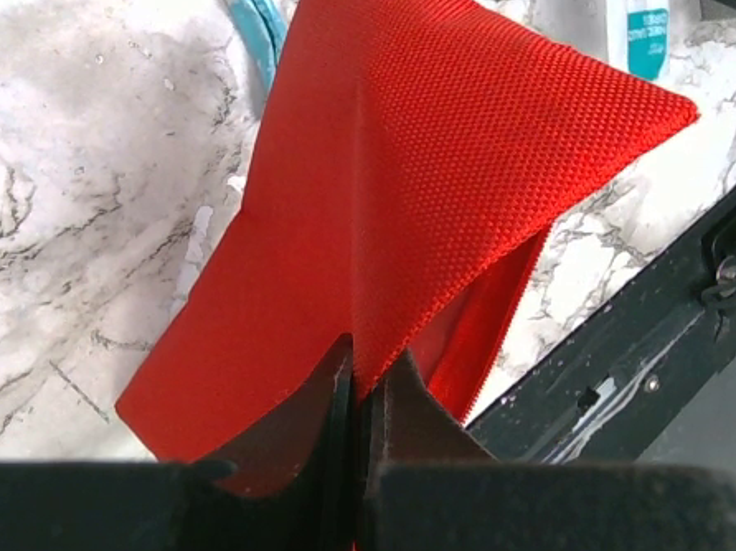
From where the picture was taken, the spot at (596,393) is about sixteen inches away.
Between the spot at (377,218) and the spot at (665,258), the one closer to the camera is the spot at (377,218).
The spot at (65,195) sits nine inches from the camera.
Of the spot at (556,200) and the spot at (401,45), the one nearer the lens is the spot at (556,200).
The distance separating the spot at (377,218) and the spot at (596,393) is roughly thirteen inches.
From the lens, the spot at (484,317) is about seven inches away.
